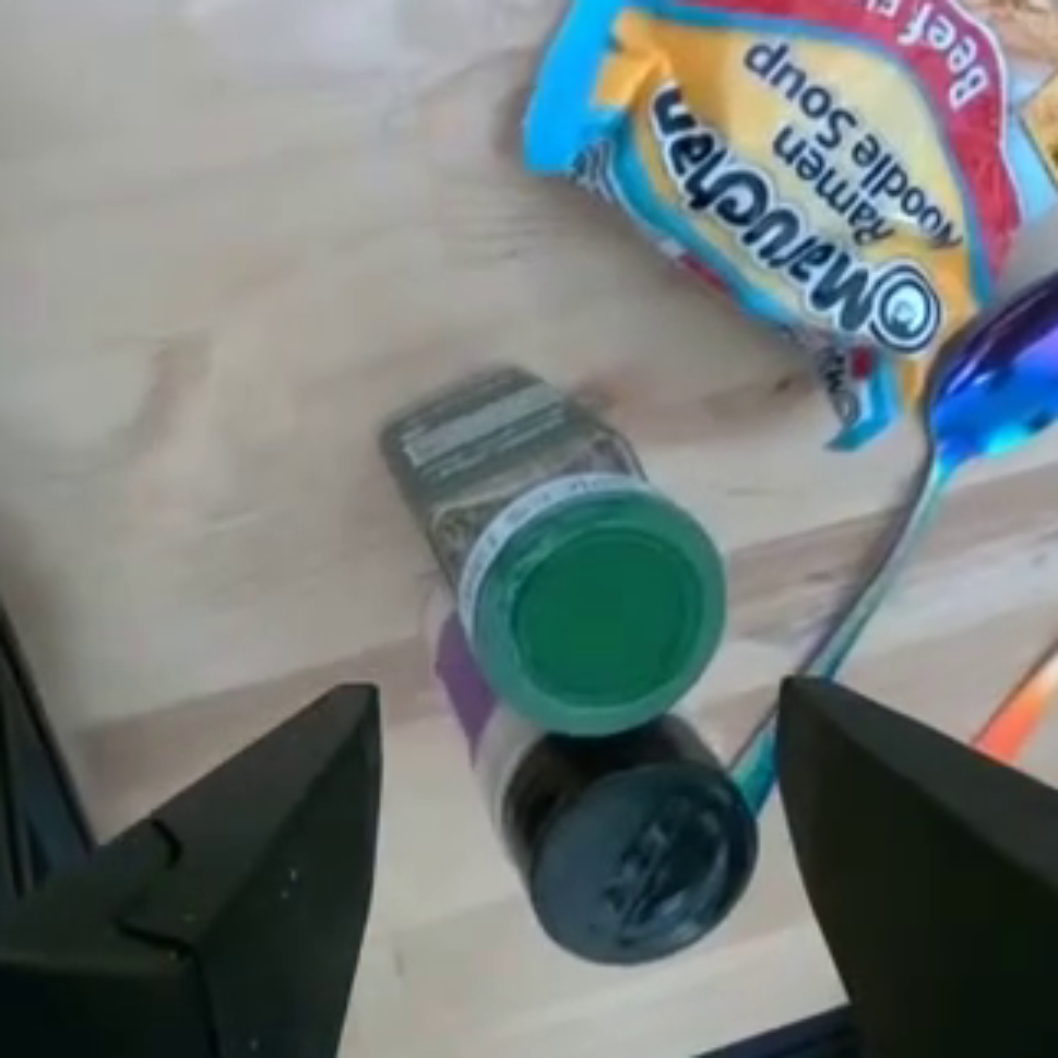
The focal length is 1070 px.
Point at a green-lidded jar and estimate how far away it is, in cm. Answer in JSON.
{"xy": [578, 555], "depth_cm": 17.5}
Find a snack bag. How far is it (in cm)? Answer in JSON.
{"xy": [833, 93], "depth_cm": 21.6}
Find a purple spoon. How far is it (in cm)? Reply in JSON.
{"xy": [1030, 358], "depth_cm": 27.3}
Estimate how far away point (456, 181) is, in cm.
25.4
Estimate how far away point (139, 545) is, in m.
0.268
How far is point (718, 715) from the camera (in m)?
0.315
